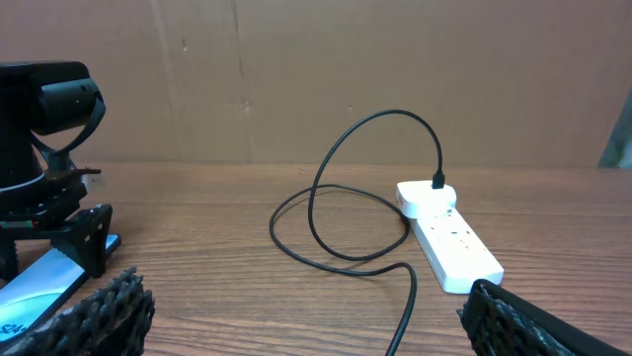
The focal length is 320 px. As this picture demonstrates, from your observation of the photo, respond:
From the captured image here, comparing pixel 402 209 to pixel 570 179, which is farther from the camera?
pixel 570 179

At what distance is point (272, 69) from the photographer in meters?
0.57

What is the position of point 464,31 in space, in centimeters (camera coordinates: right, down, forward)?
(24.9, -23.9, 52.2)

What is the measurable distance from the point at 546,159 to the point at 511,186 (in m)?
0.14

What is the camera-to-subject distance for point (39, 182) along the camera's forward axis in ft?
1.00

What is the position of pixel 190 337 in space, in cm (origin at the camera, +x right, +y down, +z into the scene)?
(-11.3, 14.8, 29.2)

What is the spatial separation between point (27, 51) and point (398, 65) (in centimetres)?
68.3

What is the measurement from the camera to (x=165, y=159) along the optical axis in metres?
0.67

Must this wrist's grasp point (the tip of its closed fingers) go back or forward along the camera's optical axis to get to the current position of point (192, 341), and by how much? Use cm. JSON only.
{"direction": "forward", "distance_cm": 19.4}

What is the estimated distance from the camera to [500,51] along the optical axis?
532 millimetres

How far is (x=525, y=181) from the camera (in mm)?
555

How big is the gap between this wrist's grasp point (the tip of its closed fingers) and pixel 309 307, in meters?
0.25

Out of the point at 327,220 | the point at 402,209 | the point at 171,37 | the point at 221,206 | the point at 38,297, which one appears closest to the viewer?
the point at 38,297

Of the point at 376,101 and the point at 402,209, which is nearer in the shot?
the point at 402,209

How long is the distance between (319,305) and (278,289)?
0.05 metres

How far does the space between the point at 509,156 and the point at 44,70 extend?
2.309ft

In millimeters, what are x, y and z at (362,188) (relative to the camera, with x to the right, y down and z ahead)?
(84, 20, 545)

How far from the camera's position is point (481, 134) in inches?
23.49

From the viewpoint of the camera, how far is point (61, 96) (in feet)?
1.00

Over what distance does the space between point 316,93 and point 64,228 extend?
42.3cm

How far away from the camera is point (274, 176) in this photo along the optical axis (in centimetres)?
59.5

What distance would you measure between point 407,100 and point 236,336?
470mm

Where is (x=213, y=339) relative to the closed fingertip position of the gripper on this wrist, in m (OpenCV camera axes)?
(-0.090, 0.114, 0.196)

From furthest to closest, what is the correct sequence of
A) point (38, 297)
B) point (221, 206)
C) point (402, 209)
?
point (221, 206) → point (402, 209) → point (38, 297)

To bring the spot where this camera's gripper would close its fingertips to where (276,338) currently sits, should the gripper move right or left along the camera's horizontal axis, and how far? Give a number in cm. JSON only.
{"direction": "left", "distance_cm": 3.4}

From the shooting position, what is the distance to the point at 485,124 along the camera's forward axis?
1.924ft
